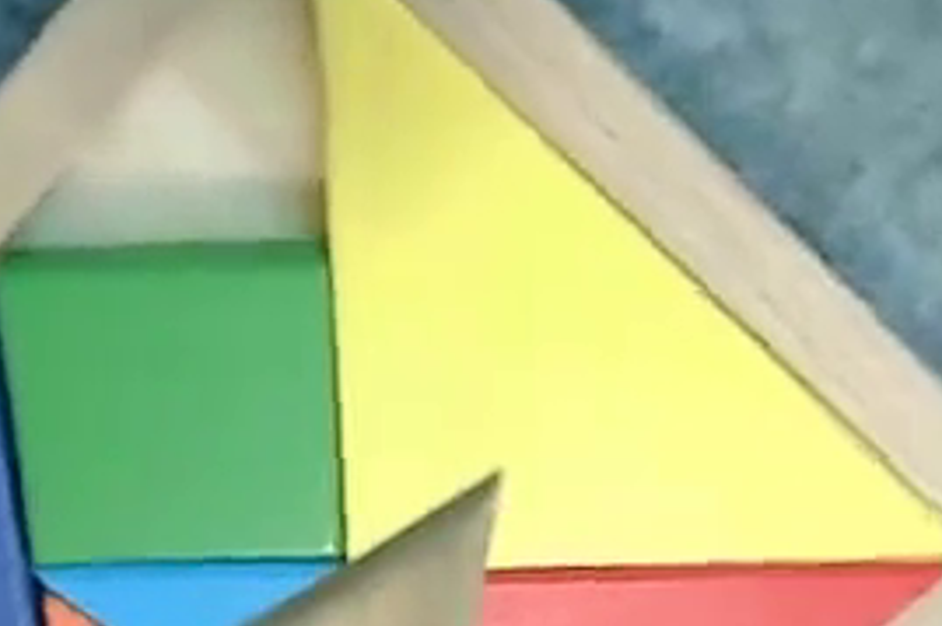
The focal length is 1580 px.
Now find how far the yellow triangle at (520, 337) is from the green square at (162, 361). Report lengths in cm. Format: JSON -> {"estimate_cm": 3.8}
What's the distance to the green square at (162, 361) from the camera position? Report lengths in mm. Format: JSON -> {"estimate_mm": 168}
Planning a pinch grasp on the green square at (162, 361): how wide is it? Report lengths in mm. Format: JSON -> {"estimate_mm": 35}
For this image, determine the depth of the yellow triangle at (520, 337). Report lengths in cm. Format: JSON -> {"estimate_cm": 16.5}
